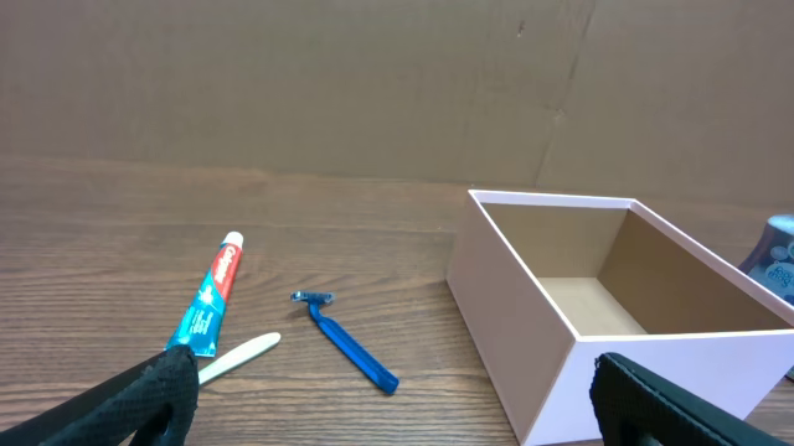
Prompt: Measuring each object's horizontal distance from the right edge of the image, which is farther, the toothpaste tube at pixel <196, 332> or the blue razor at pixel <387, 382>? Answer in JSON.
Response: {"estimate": "the toothpaste tube"}

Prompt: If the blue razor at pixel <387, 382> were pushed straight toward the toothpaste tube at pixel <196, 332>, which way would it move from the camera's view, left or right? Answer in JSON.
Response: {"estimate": "left"}

